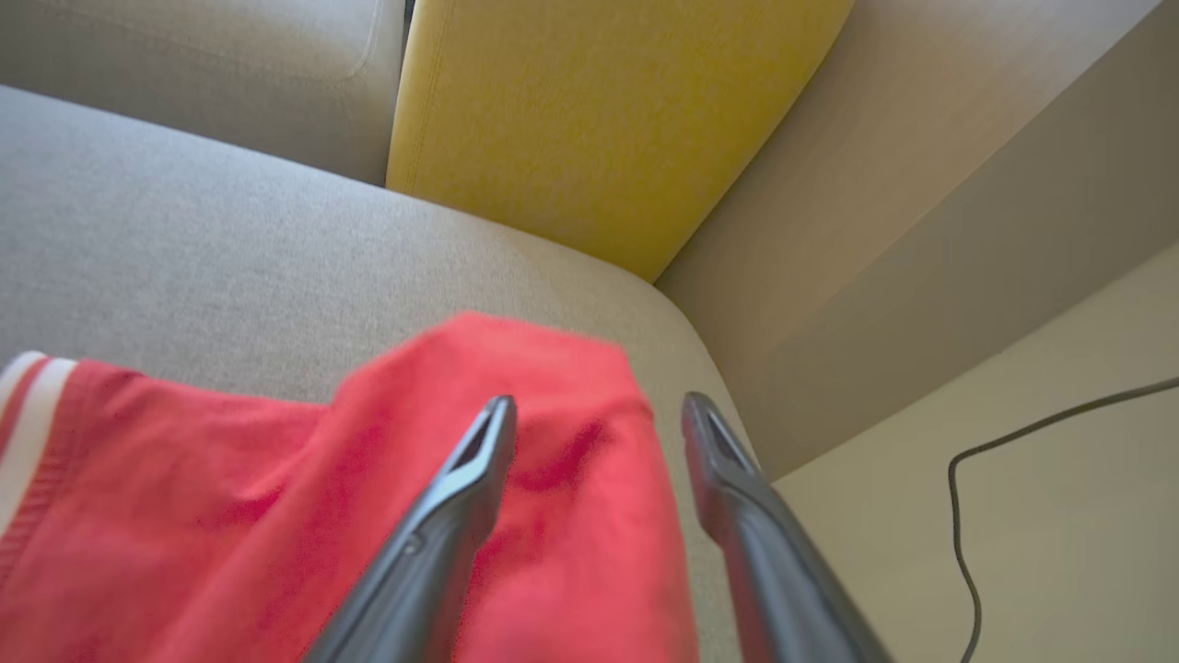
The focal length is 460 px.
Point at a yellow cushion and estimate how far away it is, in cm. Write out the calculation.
Pixel: (591, 109)
Edge pixels: (391, 140), (764, 140)
Span in the image = 764 − 391 = 373 px
Actual span ≈ 30.7 cm
Distance from the camera = focal length × actual span / span in the image = 460 × 30.7 / 373 = 37.9 cm
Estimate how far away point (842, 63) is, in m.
0.328
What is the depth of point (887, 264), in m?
0.289
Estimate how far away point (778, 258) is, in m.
0.348
